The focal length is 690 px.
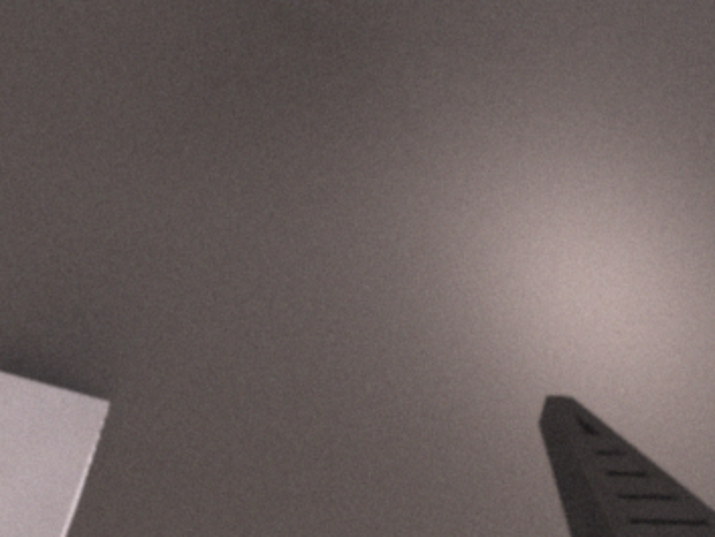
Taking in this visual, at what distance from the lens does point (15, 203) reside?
0.569 feet

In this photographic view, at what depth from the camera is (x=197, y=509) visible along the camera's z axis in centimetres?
23.9

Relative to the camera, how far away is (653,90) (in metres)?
0.168

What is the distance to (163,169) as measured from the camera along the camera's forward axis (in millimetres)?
171

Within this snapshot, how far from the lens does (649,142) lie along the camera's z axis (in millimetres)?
175

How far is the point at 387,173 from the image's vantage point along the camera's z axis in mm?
176

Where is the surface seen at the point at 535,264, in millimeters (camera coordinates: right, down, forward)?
(49, -1, 193)

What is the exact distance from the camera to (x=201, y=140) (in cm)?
16.8

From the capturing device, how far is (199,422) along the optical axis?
0.218 metres

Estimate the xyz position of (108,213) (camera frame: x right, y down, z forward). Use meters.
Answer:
(-0.066, -0.014, 0.177)

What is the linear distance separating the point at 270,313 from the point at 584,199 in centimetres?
9.1

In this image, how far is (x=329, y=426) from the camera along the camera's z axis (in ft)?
0.727

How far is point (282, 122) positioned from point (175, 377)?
89 mm

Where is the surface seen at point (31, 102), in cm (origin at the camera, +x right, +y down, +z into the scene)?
(-7.9, -4.0, 16.0)
